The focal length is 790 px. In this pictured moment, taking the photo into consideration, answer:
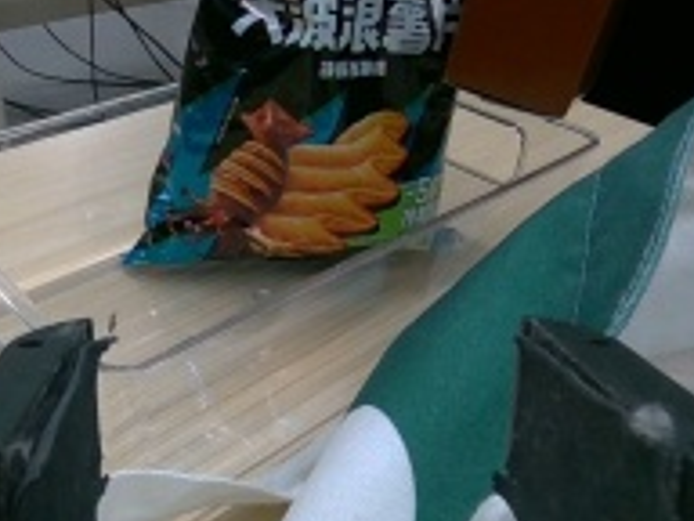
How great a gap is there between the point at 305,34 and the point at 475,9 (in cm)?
6.6

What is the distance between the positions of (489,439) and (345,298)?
0.747 ft

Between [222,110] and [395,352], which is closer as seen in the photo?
[395,352]

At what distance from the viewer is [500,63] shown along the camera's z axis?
1.045 feet

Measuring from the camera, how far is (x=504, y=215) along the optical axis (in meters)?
0.464

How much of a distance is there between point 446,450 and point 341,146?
0.194 meters

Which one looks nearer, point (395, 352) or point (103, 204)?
point (395, 352)

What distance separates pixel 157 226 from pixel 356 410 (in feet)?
0.606

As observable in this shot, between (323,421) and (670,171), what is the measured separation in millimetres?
176

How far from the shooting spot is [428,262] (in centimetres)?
41.0

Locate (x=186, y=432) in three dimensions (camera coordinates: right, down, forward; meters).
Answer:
(-0.061, 0.065, 0.290)

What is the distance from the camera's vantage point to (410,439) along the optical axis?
0.164 meters

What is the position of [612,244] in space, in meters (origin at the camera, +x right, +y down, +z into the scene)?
(0.053, -0.003, 0.167)

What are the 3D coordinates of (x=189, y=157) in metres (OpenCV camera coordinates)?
(-0.066, -0.043, 0.325)

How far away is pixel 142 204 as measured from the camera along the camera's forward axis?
428 mm

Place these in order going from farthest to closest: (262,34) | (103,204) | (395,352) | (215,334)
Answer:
(103,204) > (262,34) > (215,334) > (395,352)

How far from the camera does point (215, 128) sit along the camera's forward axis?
31.8 centimetres

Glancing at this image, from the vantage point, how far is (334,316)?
363 millimetres

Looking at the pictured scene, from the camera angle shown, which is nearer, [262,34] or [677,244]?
[677,244]

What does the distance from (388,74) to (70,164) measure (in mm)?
226

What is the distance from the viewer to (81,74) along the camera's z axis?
206.1 cm

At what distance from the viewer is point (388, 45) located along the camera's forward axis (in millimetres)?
320

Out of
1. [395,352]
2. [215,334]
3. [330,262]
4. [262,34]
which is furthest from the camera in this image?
[330,262]
